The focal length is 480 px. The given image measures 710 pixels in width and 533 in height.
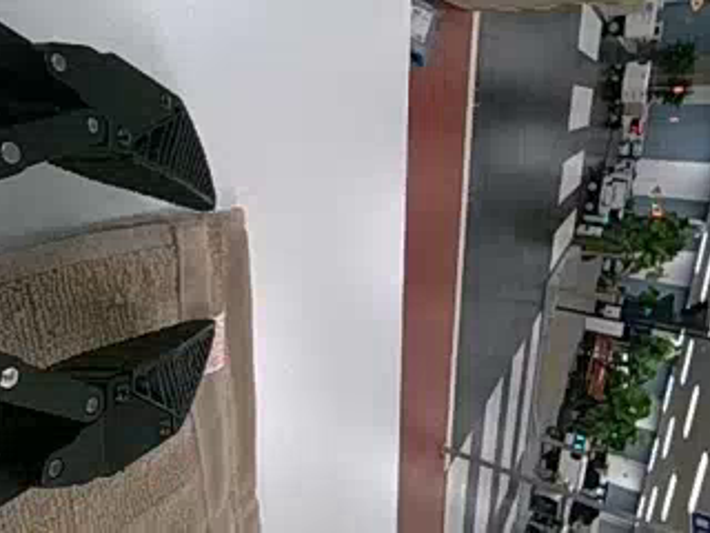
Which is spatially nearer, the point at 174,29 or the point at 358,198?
the point at 174,29

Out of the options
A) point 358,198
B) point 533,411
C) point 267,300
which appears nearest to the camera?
point 267,300

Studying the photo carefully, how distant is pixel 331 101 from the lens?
11.60 inches

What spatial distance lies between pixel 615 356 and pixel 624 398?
2.073 metres

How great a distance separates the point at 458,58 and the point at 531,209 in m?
2.584

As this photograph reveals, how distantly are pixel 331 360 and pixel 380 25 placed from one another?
0.767ft

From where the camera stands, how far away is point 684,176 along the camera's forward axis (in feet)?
39.091

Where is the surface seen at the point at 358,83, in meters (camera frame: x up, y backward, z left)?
(0.120, -0.315, -0.003)

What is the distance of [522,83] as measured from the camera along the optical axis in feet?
12.276

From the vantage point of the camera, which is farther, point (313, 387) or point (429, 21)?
point (429, 21)

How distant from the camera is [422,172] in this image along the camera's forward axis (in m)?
2.430

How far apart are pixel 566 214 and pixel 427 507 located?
4.947m

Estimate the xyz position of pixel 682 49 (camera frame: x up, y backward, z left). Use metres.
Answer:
(5.201, -10.976, -7.854)

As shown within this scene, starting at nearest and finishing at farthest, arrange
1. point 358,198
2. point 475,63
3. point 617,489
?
point 358,198 → point 475,63 → point 617,489

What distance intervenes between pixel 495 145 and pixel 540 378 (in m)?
4.545

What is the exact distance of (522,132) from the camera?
3.996 meters

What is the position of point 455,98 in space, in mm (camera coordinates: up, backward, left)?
(930, -2628, -562)

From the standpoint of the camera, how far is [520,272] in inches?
188.26

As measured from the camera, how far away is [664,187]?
1222.0 cm

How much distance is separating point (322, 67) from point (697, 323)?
668.5cm

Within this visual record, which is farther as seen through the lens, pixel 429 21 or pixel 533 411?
pixel 533 411

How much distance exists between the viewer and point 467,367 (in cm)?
375.7

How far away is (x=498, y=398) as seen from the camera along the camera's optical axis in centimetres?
479.6
